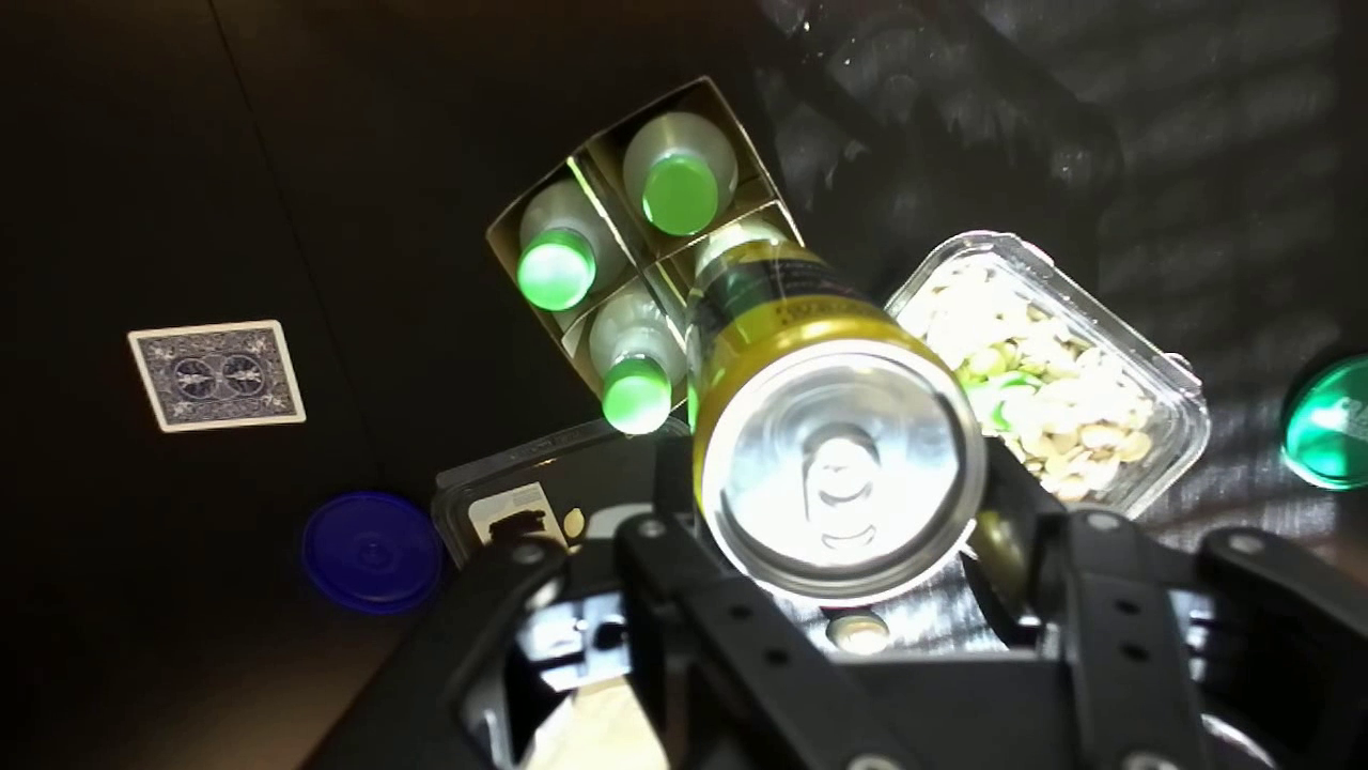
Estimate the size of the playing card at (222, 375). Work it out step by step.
Physical span: about 9.0 cm
Edges: (145, 382), (292, 370)
Apparent span = sqrt((292 - 145)^2 + (382 - 370)^2) = 147 px
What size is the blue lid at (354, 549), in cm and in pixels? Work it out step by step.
Physical span: about 8.9 cm
Edges: (303, 542), (440, 562)
Apparent span = sqrt((440 - 303)^2 + (562 - 542)^2) = 138 px
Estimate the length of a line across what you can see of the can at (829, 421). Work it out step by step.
Physical span: about 5.3 cm
Edges: (695, 428), (971, 414)
Apparent span = sqrt((971 - 695)^2 + (428 - 414)^2) = 276 px
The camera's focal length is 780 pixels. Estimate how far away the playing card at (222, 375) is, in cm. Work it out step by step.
Depth = focal length * physical span / apparent span = 780 * 9.0 / 147 = 47.8 cm
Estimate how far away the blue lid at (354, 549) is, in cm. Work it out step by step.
Depth = focal length * physical span / apparent span = 780 * 8.9 / 138 = 50.3 cm
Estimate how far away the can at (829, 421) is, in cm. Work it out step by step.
Depth = focal length * physical span / apparent span = 780 * 5.3 / 276 = 15.0 cm
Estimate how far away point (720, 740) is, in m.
0.085
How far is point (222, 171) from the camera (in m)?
0.427
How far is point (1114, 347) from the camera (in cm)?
38.9
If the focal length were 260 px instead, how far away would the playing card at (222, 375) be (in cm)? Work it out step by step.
Depth = focal length * physical span / apparent span = 260 * 9.0 / 147 = 15.9 cm
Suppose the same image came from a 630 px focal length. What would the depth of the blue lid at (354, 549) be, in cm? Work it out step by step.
Depth = focal length * physical span / apparent span = 630 * 8.9 / 138 = 40.6 cm
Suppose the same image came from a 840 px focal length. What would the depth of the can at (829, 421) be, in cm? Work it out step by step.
Depth = focal length * physical span / apparent span = 840 * 5.3 / 276 = 16.1 cm
